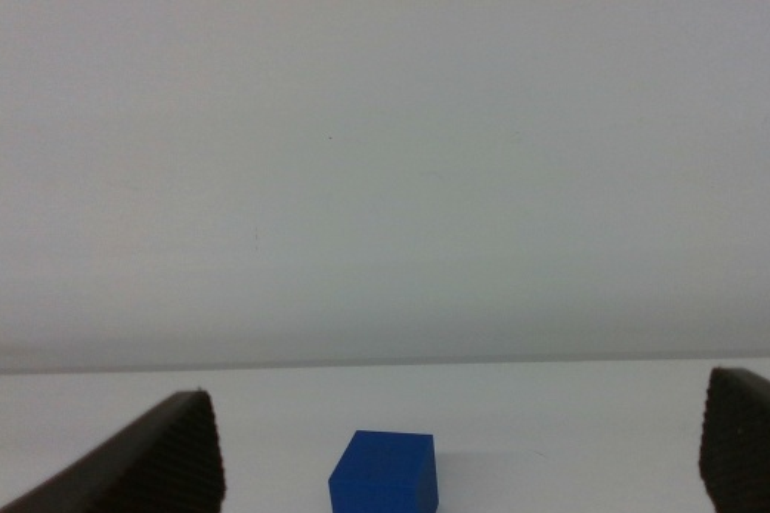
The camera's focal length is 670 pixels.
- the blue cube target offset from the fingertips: Left: 3.6 cm, down: 16.9 cm, forward: 21.3 cm
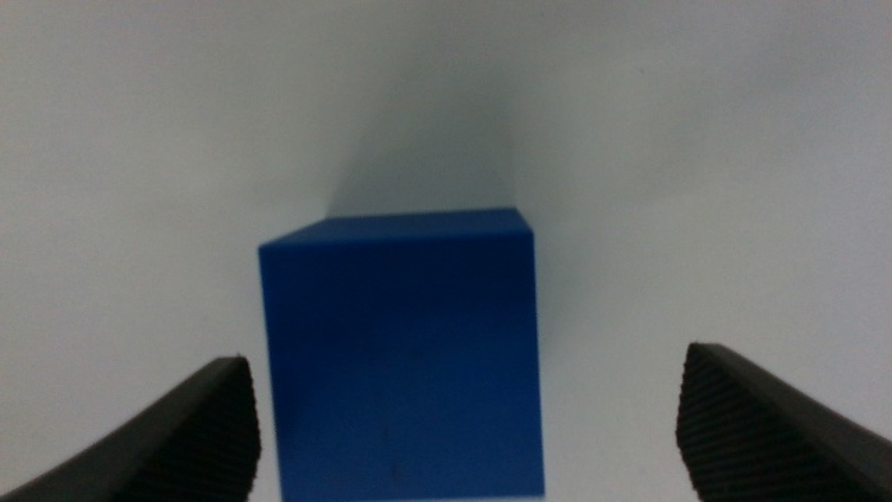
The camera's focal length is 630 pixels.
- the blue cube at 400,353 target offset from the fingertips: Left: 1.4 cm, up: 1.1 cm, forward: 0.7 cm
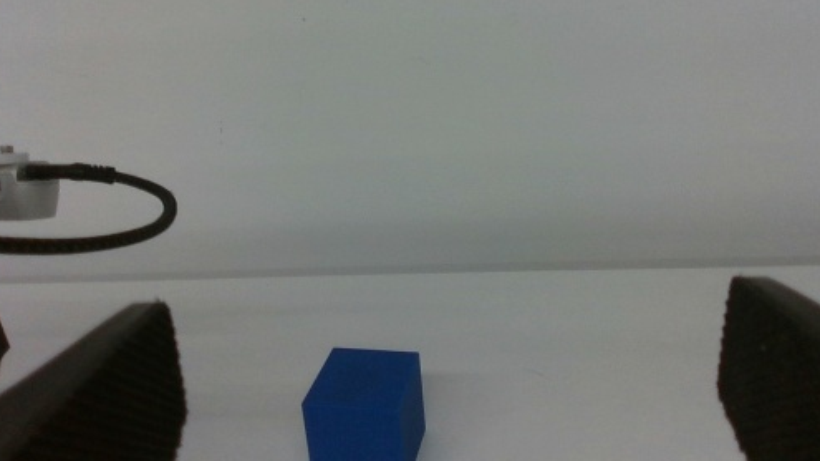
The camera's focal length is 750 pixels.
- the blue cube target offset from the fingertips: Left: 3.6 cm, down: 17.1 cm, forward: 21.3 cm
